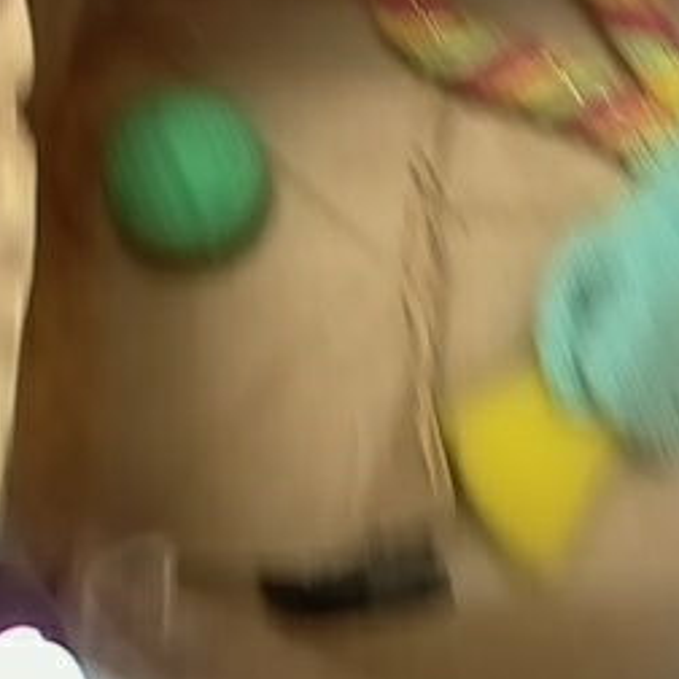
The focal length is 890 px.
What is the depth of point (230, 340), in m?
0.235
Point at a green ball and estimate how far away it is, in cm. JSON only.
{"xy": [187, 160], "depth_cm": 20.9}
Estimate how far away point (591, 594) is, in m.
0.221
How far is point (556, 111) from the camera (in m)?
0.230
